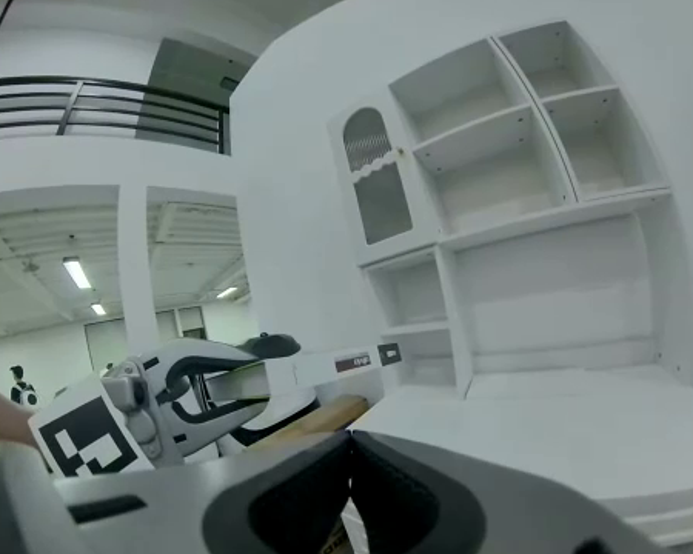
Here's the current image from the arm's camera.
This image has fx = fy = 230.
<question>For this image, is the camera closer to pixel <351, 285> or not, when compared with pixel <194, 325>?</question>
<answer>Yes</answer>
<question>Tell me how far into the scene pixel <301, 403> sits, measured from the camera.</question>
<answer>109.1 cm</answer>
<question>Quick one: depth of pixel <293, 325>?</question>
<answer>150.0 cm</answer>
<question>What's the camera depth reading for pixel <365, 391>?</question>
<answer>108.0 cm</answer>
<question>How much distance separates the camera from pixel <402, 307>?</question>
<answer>100.5 cm</answer>
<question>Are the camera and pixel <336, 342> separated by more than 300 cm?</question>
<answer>No</answer>
